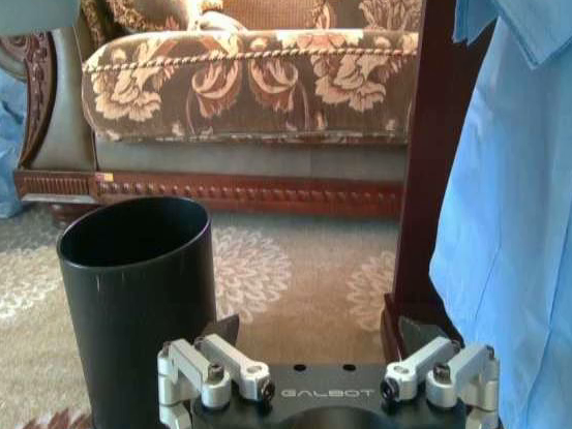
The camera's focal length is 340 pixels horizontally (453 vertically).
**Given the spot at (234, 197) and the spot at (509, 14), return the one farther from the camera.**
The spot at (234, 197).

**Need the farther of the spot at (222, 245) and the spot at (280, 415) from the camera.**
The spot at (222, 245).

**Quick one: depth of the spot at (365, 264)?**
97.3 cm.

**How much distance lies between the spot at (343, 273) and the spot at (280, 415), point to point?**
83.9 cm.

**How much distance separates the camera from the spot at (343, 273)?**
93.9 cm.

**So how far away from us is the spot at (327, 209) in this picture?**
103.1 cm.

